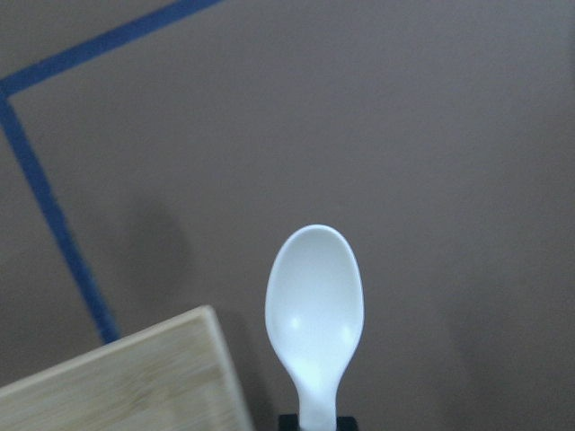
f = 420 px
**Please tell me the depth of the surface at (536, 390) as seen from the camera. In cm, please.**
The surface at (536, 390) lies at roughly 24.6 cm from the camera.

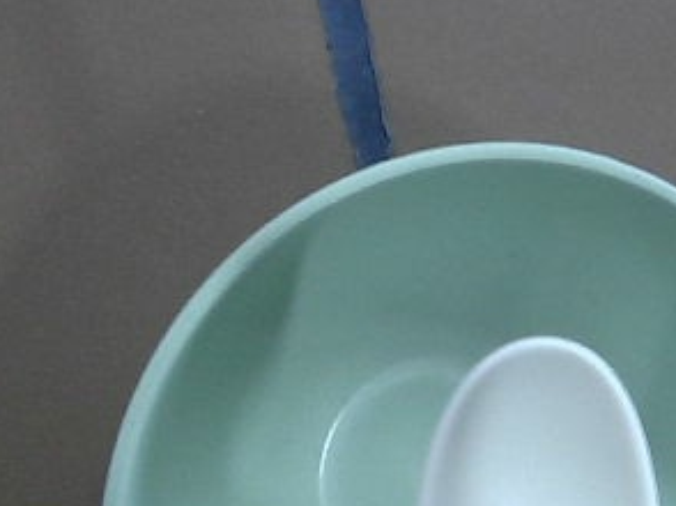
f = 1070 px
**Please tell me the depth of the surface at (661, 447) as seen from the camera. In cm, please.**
The surface at (661, 447) lies at roughly 22.2 cm from the camera.

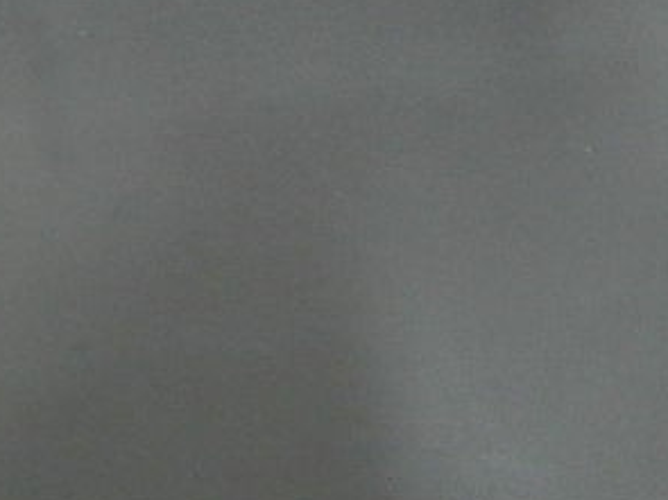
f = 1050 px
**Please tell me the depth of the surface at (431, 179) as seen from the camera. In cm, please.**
The surface at (431, 179) lies at roughly 35.0 cm from the camera.

